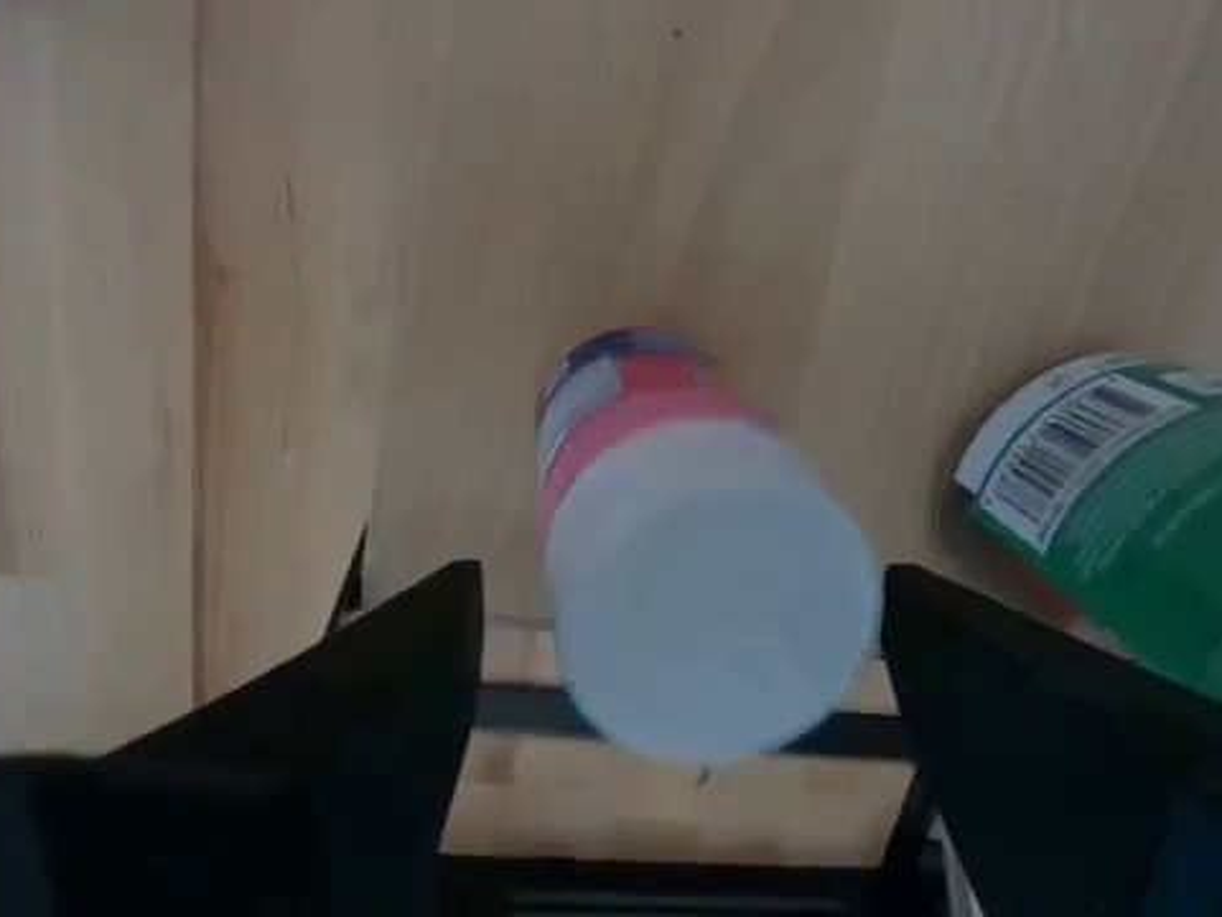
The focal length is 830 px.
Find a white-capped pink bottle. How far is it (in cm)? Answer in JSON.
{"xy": [681, 566], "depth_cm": 9.2}
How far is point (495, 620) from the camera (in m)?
0.185
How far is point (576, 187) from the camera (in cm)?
15.1
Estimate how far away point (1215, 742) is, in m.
0.062
